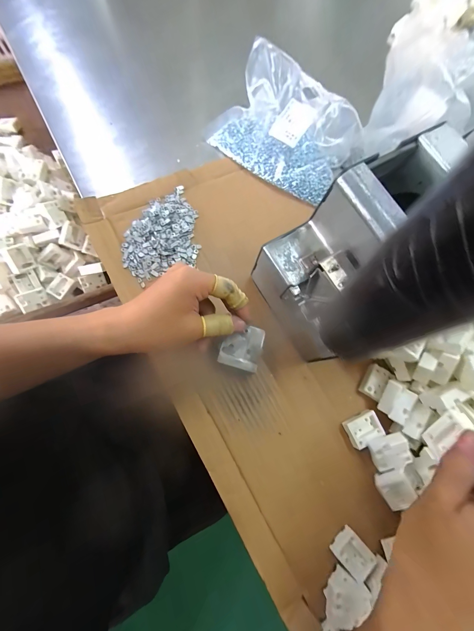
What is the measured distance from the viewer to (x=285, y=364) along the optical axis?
0.996 ft

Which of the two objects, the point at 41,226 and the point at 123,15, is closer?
the point at 41,226

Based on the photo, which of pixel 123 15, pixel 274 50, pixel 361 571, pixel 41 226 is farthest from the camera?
pixel 123 15

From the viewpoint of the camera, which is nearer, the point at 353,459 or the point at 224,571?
the point at 353,459

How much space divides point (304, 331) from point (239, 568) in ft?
1.46

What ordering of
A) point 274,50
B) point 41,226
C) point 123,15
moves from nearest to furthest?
point 274,50 < point 41,226 < point 123,15

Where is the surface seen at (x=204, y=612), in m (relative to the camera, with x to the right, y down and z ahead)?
(-0.051, 0.467, 0.408)

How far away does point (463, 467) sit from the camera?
0.572 feet

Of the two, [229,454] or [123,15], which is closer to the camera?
[229,454]

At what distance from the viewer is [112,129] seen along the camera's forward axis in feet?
1.19

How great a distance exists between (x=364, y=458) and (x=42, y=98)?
634 mm

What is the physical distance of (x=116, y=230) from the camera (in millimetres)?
328

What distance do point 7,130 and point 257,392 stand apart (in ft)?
2.10

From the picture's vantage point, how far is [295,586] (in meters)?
0.25

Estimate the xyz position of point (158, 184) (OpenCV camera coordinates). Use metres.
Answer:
(-0.103, -0.173, 0.341)

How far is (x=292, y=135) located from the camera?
12.87 inches

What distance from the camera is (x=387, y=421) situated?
303mm

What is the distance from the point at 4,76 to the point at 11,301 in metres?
0.45

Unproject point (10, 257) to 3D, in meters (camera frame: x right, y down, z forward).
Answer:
(-0.322, -0.082, 0.368)

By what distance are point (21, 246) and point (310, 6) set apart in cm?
86.6

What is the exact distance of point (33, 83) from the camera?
0.38 metres

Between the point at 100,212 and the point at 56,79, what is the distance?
9.91 inches

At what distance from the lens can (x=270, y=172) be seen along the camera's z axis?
351mm
